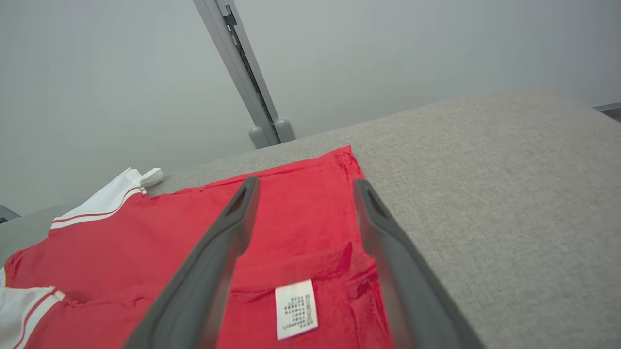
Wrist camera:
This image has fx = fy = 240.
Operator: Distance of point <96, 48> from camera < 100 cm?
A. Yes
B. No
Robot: A
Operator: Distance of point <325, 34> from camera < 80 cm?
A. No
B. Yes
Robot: B
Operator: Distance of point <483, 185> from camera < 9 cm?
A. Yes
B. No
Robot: B
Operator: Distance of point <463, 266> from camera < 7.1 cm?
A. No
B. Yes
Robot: A
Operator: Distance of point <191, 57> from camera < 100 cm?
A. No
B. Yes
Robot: B
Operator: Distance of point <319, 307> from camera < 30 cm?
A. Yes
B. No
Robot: A
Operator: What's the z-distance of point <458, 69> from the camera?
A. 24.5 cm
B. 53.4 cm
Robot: B
